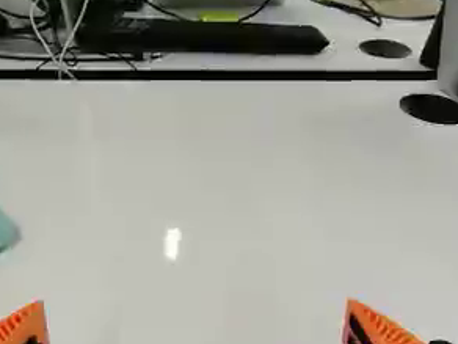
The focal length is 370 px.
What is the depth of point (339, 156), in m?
0.436
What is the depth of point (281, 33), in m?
0.660
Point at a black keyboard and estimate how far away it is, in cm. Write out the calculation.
Position in the image: (124, 35)
Opposite edges: (77, 36), (323, 36)
Apparent span = 323 - 77 = 246 px
True span ≈ 42.6 cm
Depth = focal length · true span / apparent span = 370 · 42.6 / 246 = 64.1 cm
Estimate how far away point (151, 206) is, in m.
0.368
